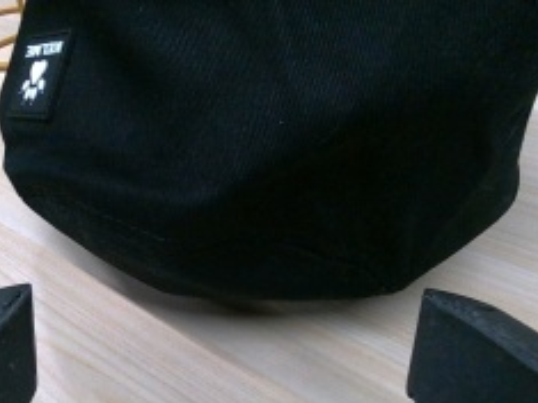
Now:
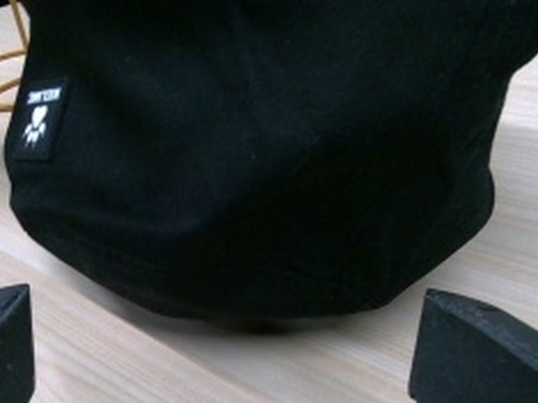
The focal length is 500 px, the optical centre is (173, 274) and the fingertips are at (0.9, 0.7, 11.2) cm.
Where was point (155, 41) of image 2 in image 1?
out of view
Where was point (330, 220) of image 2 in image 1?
[355, 198]
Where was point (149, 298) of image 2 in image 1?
[153, 274]
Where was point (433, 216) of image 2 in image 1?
[463, 198]
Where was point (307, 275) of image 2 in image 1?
[324, 256]
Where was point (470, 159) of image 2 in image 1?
[508, 136]
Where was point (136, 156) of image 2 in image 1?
[145, 118]
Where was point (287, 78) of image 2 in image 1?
[323, 36]
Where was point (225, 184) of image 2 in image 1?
[246, 151]
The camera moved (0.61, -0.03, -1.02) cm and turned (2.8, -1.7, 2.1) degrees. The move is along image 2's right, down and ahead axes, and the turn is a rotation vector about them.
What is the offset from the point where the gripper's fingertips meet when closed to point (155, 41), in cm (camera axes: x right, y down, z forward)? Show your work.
In image 1: out of view, so can't triangulate
Depth ≈ 14.3 cm
Right of the camera = (x − centre x) × depth / focal length = (155 − 173) × 14.3 / 500 = -0.5 cm
Down from the camera = (y − centre y) × depth / focal length = (41 − 274) × 14.3 / 500 = -6.7 cm
From the fingertips = (right, down, depth) − fingertips = (-0.5, -6.7, 14.3) − (0.9, 0.7, 11.2) = (-1.4, -7.4, 3.1) cm
Would the fingertips close on that exact spot? no
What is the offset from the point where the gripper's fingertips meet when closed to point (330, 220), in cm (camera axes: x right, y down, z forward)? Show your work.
In image 1: (355, 198)
Lens distortion: small
Without the rotation = (355, 198) rotated by (-2.8, 1.7, -2.1) degrees = (368, 215)
Disparity in x = 368 − 330 = 38 px
Pixels from centre = 368 − 173 = 195 px
Depth = (focal length × move right − pixels from centre × move ahead) / disparity = (500 × 0.61 − 195 × (-1.02)) / 38 = (305 − (-198.9)) / 38 = 503.9 / 38 = 13.3 cm
Right of the camera = (x − centre x) × depth / focal length = (330 − 173) × 13.3 / 500 = 4.2 cm
Down from the camera = (y − centre y) × depth / focal length = (220 − 274) × 13.3 / 500 = -1.4 cm
From the fingertips = (right, down, depth) − fingertips = (4.2, -1.4, 13.3) − (0.9, 0.7, 11.2) = (3.3, -2.1, 2.1) cm
Would the fingertips close on that exact spot? no
